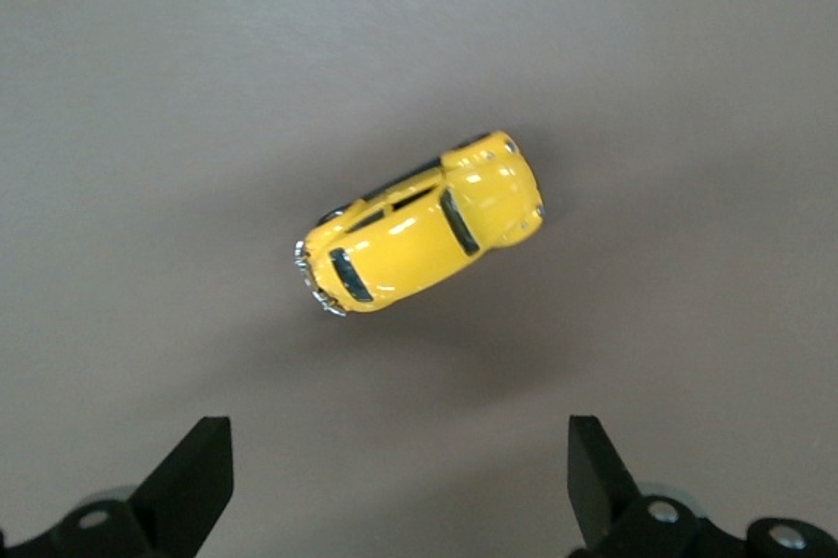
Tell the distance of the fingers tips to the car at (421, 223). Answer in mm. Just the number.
87
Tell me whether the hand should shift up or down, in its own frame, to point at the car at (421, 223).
up
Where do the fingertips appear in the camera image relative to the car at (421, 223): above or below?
below
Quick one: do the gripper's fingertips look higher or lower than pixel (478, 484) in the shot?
higher
